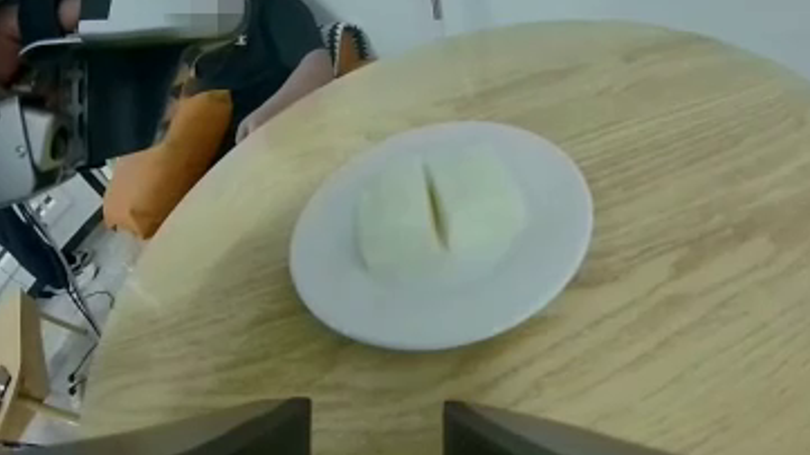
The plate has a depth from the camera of 5 inches.
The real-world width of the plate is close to 6 inches.
